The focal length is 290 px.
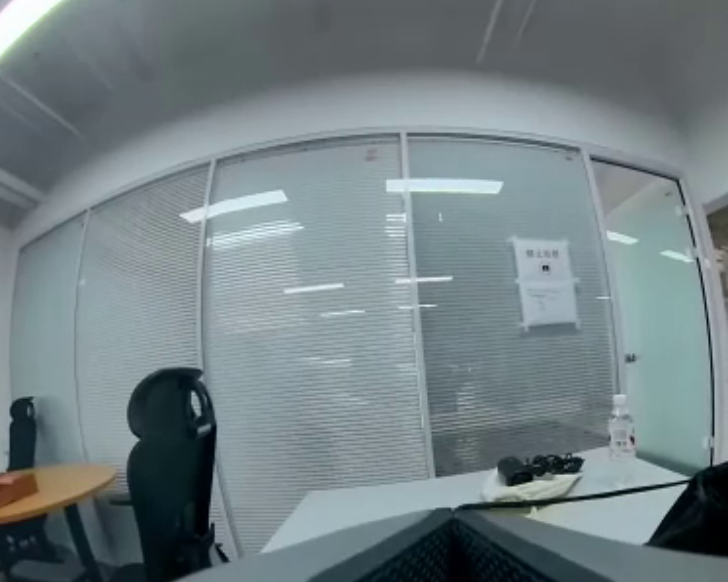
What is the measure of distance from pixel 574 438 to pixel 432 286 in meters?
1.08

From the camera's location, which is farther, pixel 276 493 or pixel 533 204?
pixel 533 204

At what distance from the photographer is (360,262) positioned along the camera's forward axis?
4.810 feet

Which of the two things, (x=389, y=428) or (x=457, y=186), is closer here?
(x=389, y=428)

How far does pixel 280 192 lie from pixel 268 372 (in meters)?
0.93

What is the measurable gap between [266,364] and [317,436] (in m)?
0.41

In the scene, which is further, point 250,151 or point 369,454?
point 250,151

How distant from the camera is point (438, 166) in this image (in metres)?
1.57

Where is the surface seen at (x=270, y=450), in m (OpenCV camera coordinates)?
(-0.483, 0.724, 1.298)

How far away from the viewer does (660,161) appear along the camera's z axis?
4.748 feet

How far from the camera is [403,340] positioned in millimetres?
1339

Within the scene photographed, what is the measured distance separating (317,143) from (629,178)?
6.663 feet

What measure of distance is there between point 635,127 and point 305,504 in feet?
9.58

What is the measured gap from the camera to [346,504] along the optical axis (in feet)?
2.16

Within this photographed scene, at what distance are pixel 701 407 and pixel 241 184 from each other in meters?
3.22

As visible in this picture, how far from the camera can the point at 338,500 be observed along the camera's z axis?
2.260 ft

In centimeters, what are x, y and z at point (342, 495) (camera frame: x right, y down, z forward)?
(-9.2, 57.0, 72.8)

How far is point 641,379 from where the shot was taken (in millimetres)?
1239

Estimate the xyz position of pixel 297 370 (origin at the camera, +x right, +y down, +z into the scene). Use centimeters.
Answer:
(-31.8, 35.6, 137.4)

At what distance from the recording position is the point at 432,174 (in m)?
1.56

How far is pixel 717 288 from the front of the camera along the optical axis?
1.10m
